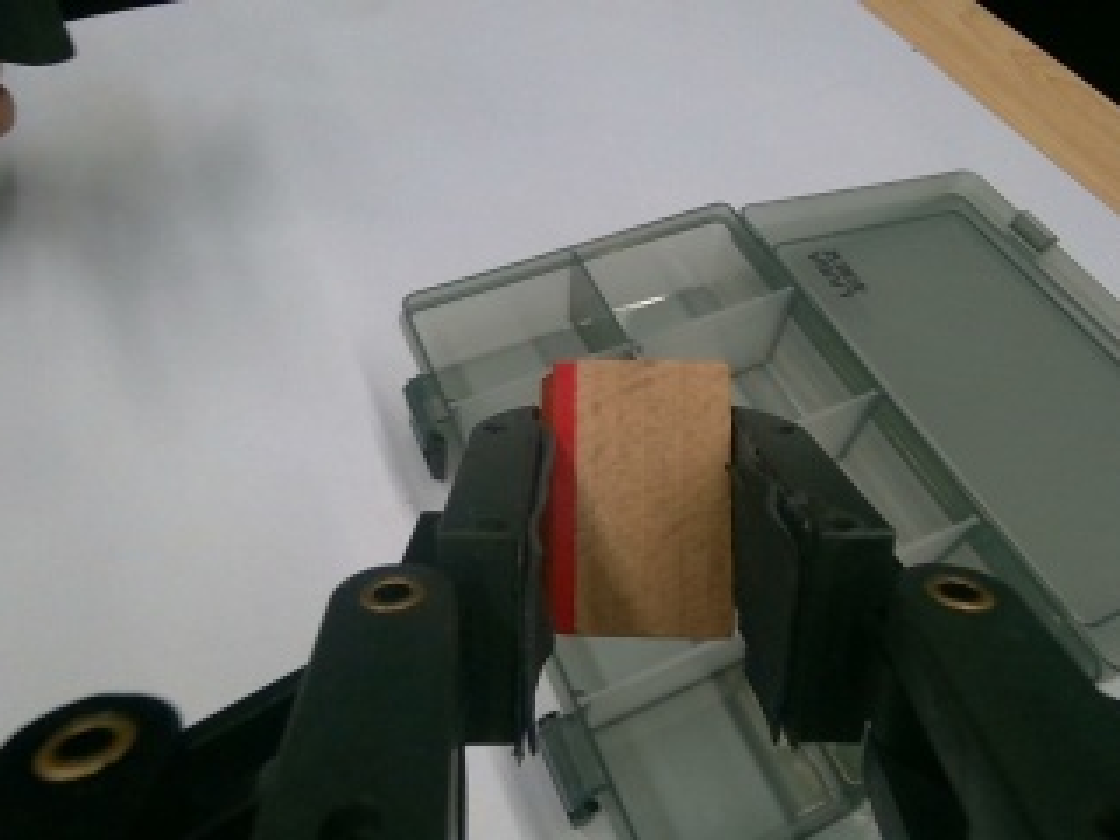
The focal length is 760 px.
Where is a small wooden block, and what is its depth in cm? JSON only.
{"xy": [642, 495], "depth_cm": 8.6}
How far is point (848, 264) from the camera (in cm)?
30.9
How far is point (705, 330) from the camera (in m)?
0.262
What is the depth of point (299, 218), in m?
0.339
